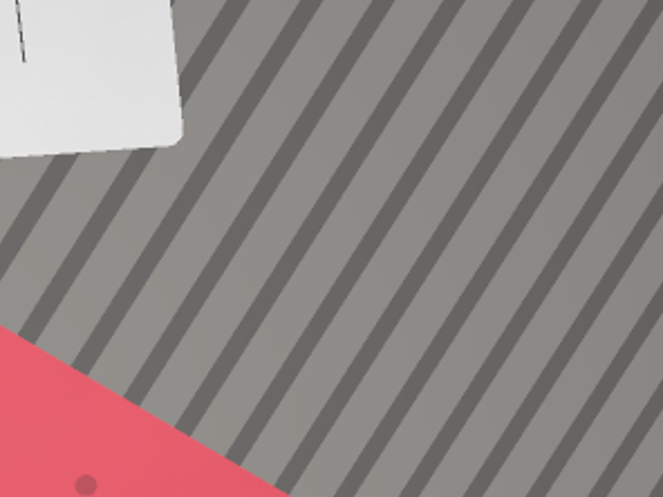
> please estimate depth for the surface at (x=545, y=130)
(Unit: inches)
10 in
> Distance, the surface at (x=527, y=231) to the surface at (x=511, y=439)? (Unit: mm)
46 mm
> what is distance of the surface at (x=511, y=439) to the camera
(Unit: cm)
25 cm
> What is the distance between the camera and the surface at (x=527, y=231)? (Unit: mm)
251 mm
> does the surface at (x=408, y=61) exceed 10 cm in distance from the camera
yes
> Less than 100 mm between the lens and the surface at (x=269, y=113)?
no
